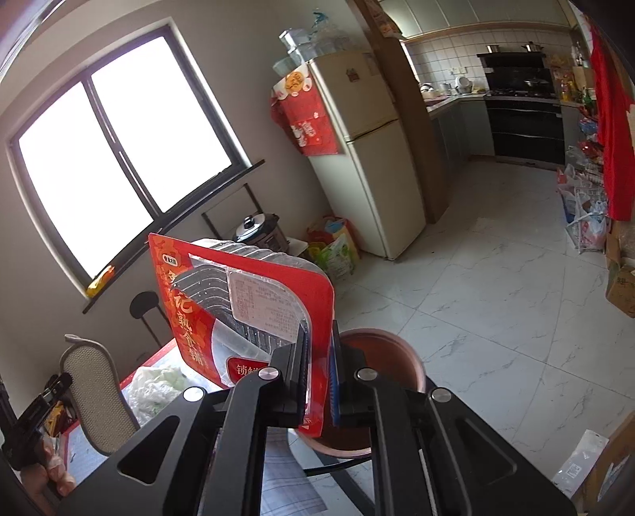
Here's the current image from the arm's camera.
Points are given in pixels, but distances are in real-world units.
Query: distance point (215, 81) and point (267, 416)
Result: 178.3 centimetres
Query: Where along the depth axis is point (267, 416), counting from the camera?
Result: 6.3 centimetres
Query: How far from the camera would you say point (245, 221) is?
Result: 130.1 centimetres
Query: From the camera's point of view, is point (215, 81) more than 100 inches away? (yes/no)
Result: no
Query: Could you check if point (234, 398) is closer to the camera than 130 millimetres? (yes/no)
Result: yes
